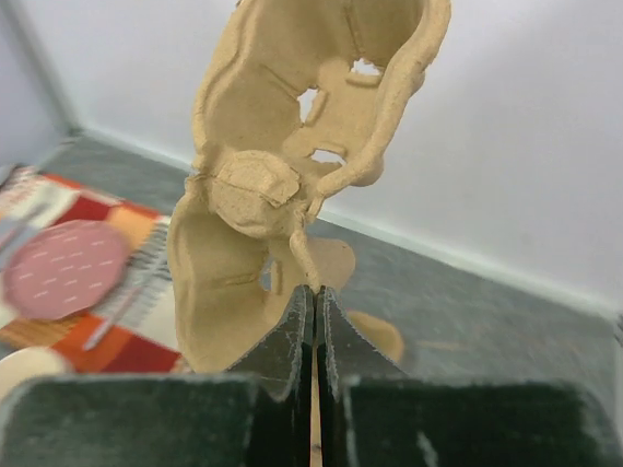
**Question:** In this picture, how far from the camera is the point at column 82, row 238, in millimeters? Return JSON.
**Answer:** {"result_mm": 754}

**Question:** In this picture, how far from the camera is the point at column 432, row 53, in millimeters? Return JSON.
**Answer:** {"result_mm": 143}

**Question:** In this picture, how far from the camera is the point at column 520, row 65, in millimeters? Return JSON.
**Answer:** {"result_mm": 501}

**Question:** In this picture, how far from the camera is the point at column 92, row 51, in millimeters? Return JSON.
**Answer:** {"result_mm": 803}

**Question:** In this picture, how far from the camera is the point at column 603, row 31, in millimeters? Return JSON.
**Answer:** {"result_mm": 443}

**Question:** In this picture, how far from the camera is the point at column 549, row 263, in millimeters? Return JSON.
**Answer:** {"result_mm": 685}

